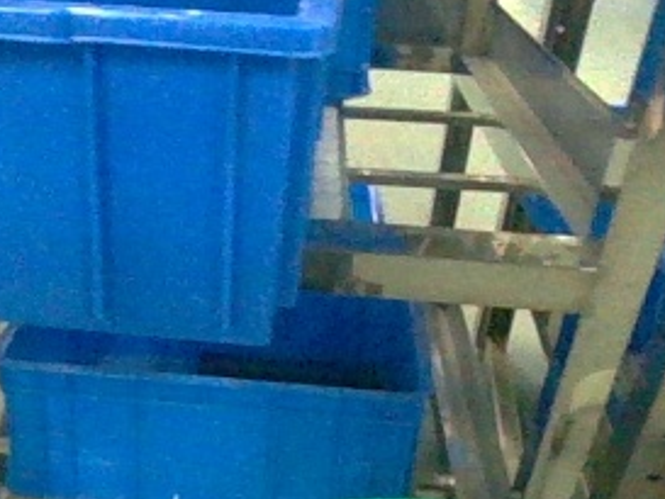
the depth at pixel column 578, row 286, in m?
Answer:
0.687 m
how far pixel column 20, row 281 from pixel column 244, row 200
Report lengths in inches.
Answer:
5.1 in
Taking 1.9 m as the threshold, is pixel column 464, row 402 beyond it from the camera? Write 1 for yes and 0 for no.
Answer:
0
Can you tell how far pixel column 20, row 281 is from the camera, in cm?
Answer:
49.8 cm
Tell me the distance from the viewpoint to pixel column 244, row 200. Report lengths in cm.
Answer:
47.5 cm
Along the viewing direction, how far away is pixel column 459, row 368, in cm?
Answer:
130.5 cm
